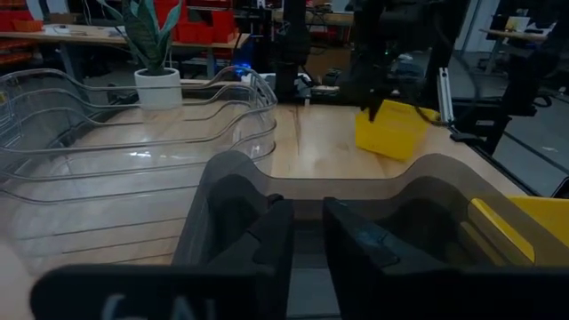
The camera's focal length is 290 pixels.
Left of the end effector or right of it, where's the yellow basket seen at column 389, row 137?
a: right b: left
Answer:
a
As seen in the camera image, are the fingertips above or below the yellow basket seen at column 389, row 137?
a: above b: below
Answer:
b
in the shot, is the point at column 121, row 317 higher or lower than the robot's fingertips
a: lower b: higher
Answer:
a
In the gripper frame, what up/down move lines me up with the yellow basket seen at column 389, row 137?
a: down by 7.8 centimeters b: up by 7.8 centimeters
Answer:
a
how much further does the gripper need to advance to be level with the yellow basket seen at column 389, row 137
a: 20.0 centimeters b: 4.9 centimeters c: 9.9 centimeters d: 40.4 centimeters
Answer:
d
